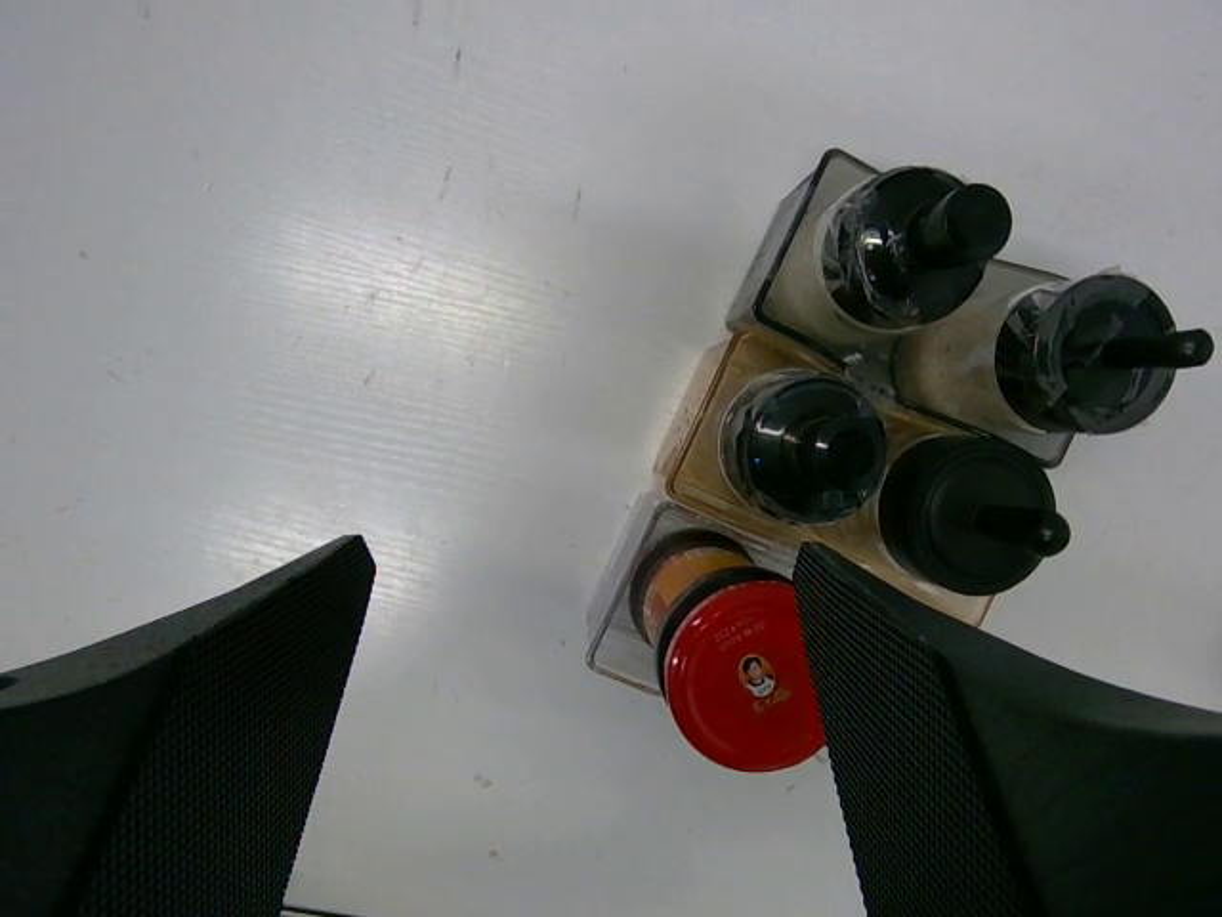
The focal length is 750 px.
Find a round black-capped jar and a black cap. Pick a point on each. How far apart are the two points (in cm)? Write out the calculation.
Round black-capped jar: pixel (804, 440), depth ~ 25.7 cm
Black cap: pixel (969, 520), depth ~ 27.6 cm
Offset in the image plane ~ 7.3 cm
Depth offset = 27.6 - 25.7 = 1.9 cm
Straight-line distance = sqrt(offset in the image plane**2 + depth offset**2) = sqrt(7.3**2 + 1.9**2) = 7.5 cm
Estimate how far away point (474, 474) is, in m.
0.366
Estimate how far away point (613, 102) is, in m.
0.358
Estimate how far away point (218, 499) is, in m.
0.356
